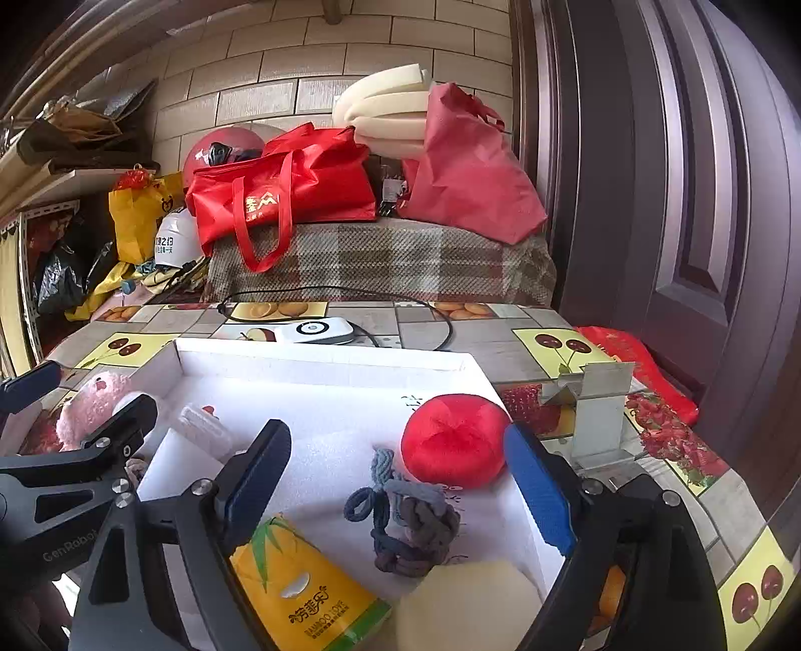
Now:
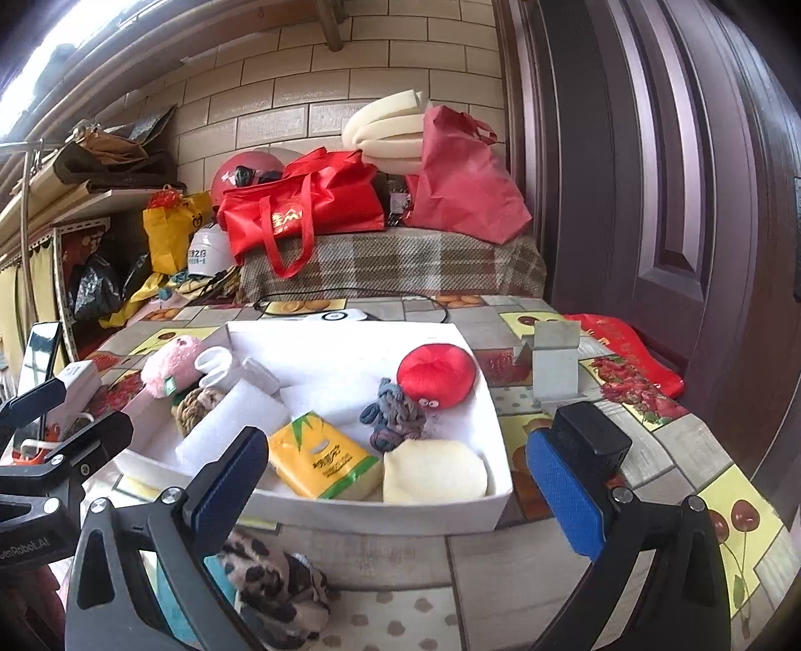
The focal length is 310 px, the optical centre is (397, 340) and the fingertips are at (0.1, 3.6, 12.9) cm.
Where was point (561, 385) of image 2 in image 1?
[604, 441]
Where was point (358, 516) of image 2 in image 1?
out of view
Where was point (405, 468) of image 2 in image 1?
[431, 619]
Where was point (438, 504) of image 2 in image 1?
out of view
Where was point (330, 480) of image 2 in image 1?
[318, 644]
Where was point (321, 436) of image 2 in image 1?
[296, 568]
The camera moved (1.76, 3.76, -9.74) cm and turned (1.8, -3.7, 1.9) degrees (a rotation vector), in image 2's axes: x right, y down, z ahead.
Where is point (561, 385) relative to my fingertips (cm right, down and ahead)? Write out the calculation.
Match in image 1: (604, 441)
Lens distortion: too large to triangulate
Depth by eye: about 29.1 cm
Right of the camera: about 17.3 cm
Down from the camera: about 4.8 cm
Offset = (right, down, depth) - fingertips = (17.3, 4.8, 29.1) - (0.1, 3.6, 12.9) = (17.2, 1.2, 16.2) cm
Between the fingers? no
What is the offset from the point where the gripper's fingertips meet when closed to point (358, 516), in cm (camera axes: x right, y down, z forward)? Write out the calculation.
Match in image 1: out of view, so can't triangulate
Depth by eye: about 14.9 cm
Right of the camera: about -2.1 cm
Down from the camera: about 9.6 cm
Offset = (right, down, depth) - fingertips = (-2.1, 9.6, 14.9) - (0.1, 3.6, 12.9) = (-2.2, 6.0, 2.0) cm
Between the fingers? no
